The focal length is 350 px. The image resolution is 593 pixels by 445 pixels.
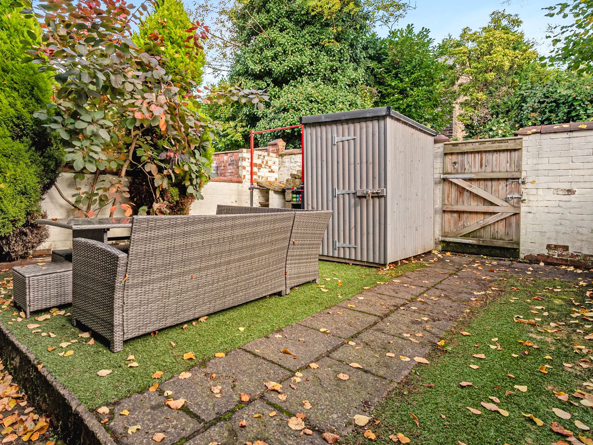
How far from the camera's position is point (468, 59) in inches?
632

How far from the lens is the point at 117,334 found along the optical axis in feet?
7.08

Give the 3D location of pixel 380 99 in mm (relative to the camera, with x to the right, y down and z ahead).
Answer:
(2866, -4408, 12695)

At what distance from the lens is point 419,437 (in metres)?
1.65

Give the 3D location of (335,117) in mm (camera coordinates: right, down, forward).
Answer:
(511, -1485, 4948)

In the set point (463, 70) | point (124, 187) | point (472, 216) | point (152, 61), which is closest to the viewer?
point (152, 61)

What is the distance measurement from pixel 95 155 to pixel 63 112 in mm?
556

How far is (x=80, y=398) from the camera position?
1.63m

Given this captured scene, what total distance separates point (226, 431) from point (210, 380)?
0.41 m

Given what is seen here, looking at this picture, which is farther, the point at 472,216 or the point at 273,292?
the point at 472,216

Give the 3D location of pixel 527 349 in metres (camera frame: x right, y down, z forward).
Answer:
(1.51, 0.83, 2.65)

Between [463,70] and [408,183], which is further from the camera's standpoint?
[463,70]

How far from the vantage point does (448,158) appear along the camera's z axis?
20.6ft

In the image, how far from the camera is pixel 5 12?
3283mm

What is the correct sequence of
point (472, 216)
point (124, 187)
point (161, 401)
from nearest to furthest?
point (161, 401), point (124, 187), point (472, 216)

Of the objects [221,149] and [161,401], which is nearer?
[161,401]

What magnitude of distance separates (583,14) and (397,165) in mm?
4734

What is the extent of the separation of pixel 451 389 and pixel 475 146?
4924 millimetres

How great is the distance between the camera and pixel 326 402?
6.03ft

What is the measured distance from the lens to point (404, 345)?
2576mm

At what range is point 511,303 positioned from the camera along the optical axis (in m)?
3.68

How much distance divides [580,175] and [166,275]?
18.1ft

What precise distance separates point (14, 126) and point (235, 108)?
30.3 ft
